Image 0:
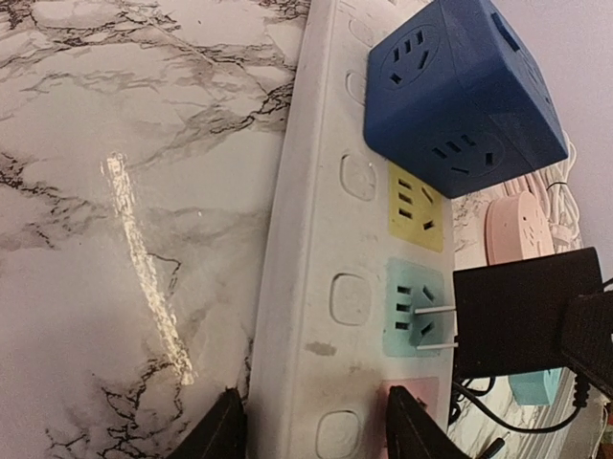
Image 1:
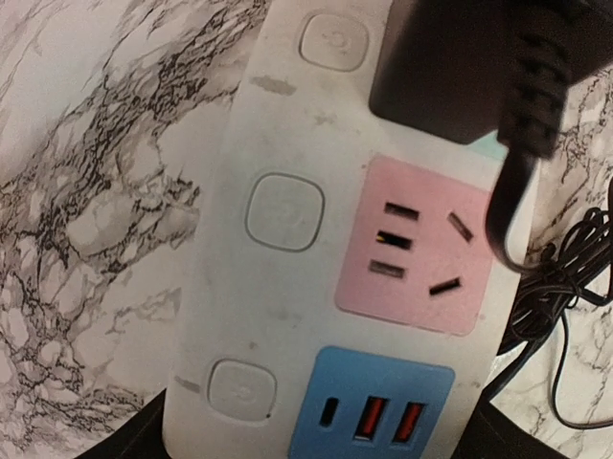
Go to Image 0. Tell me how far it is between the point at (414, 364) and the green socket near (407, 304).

2 cm

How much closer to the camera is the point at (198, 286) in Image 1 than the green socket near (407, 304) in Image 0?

4 cm

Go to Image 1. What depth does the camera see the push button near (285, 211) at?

6 cm

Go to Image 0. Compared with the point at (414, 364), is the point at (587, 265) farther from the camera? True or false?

false

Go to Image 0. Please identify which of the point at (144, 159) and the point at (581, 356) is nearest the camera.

the point at (581, 356)

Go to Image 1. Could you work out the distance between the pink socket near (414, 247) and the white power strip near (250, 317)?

4 cm

